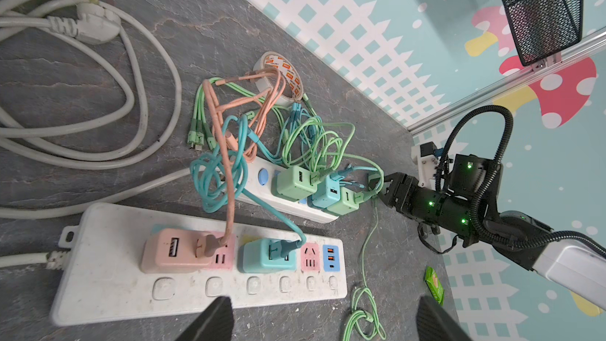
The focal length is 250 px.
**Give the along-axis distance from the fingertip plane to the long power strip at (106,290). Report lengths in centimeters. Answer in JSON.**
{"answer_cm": 5.9}

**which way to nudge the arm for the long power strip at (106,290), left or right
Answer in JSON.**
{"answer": "left"}

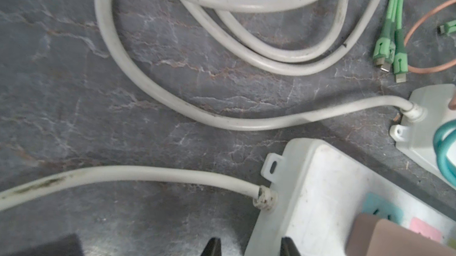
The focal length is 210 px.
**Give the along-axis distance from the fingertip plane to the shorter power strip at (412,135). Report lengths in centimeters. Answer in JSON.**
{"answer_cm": 7.7}

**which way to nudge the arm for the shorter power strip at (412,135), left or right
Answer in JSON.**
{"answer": "right"}

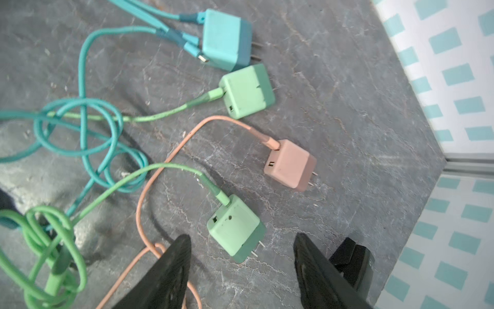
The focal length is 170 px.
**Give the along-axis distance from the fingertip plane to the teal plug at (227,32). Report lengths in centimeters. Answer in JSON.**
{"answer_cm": 12.9}

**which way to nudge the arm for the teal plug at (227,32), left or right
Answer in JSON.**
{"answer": "left"}

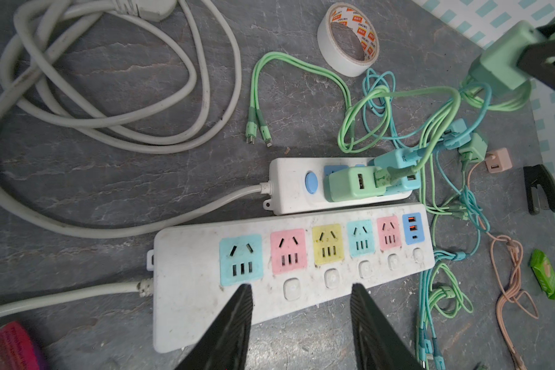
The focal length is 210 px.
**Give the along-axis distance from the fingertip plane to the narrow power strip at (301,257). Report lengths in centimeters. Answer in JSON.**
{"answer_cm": 7.6}

